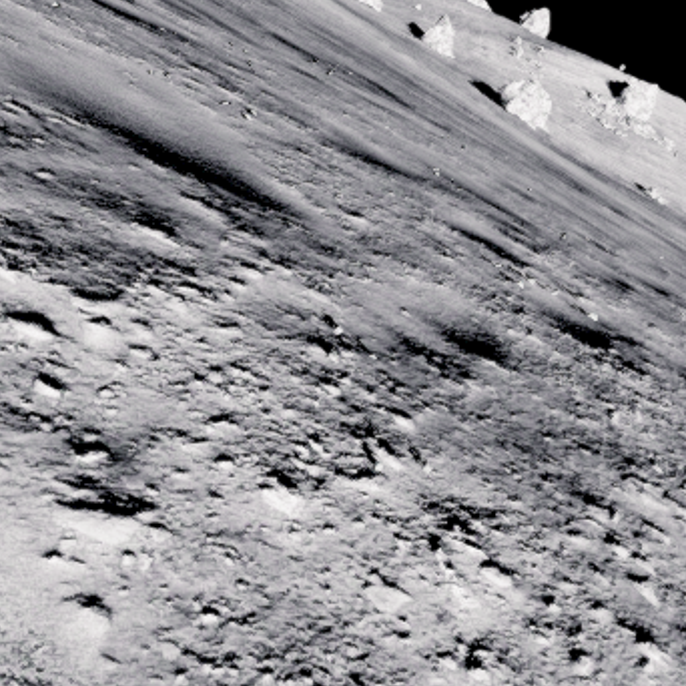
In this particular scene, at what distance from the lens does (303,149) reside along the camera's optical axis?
13.3 feet

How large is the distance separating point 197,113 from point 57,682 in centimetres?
318

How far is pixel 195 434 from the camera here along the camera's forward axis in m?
1.32

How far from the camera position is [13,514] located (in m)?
0.98

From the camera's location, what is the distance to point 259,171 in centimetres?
314

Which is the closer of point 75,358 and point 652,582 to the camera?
point 75,358

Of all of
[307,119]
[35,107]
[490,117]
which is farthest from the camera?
[490,117]

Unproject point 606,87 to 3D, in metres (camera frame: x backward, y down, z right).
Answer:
(-65.63, -24.05, 24.95)

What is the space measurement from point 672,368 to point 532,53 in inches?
2728

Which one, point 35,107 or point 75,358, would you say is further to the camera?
point 35,107

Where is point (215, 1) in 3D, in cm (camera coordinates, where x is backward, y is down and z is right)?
(-969, -486, -187)

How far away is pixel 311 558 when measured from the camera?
119cm

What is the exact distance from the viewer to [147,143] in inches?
104

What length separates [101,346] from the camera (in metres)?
1.42

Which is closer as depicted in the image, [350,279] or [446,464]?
[446,464]

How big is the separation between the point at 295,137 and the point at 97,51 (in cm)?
125

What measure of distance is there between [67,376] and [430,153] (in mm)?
6364

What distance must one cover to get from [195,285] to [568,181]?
1712cm

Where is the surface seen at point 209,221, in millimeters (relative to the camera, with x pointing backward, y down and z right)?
(-2269, -414, -472)

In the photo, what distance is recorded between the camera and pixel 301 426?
151cm

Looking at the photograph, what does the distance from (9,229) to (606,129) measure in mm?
60916

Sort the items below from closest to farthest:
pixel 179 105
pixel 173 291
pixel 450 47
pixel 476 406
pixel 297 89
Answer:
pixel 173 291 < pixel 476 406 < pixel 179 105 < pixel 297 89 < pixel 450 47

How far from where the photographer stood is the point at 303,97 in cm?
587
